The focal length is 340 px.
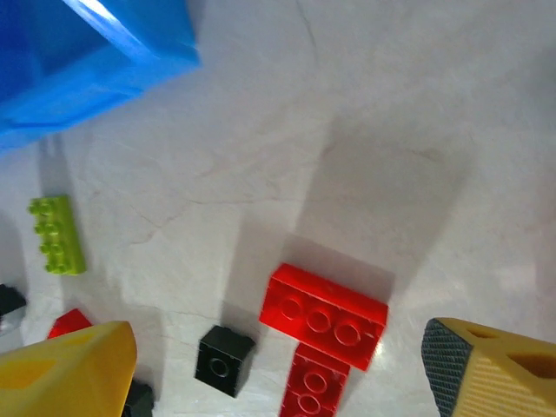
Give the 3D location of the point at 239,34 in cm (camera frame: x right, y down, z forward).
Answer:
(-1.9, -9.5, 18.3)

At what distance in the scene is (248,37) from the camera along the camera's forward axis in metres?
0.182

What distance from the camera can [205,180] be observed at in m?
0.213

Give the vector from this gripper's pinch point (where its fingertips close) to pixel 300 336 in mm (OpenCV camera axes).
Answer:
(13, 34, 93)

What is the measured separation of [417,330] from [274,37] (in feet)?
0.570

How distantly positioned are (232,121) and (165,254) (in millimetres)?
107

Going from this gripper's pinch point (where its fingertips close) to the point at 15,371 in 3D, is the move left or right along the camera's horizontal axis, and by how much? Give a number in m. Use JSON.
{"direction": "left", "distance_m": 0.055}

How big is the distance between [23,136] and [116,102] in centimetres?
6.8

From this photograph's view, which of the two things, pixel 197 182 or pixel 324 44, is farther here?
pixel 197 182

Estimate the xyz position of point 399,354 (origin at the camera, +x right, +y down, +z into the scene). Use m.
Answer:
(0.071, 0.081, 0.191)

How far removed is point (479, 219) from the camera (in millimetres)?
161

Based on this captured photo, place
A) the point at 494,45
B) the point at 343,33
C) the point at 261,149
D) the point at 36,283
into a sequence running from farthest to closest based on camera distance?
1. the point at 36,283
2. the point at 261,149
3. the point at 343,33
4. the point at 494,45

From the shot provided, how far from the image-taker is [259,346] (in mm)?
227

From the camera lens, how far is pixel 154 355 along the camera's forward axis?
10.59 inches

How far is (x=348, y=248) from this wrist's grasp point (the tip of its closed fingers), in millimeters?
104

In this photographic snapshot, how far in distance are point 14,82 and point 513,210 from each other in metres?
0.300

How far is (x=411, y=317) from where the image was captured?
0.184 meters

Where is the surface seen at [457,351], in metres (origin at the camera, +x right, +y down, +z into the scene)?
(0.042, 0.033, 0.078)

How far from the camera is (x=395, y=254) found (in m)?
0.179

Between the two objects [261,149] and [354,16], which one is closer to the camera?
[354,16]

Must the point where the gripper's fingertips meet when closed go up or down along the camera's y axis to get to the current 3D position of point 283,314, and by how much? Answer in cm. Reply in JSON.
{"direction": "down", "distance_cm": 2.2}

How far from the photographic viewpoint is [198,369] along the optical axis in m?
0.221

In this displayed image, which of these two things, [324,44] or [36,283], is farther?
[36,283]

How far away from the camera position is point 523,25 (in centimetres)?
13.8

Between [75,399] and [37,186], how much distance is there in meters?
0.263

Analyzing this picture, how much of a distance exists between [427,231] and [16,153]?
1.014ft

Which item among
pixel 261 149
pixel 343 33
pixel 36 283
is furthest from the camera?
pixel 36 283
